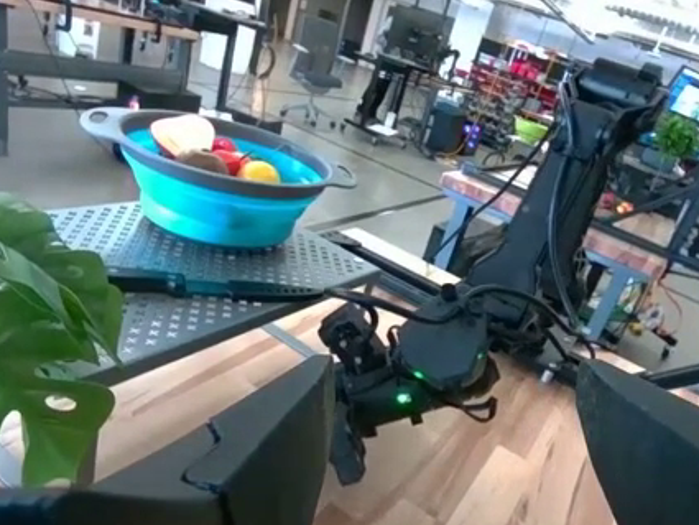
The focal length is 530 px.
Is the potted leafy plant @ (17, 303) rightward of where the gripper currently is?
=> No.
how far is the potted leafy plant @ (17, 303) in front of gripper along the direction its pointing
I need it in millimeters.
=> 119
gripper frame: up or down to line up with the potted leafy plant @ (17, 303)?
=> down
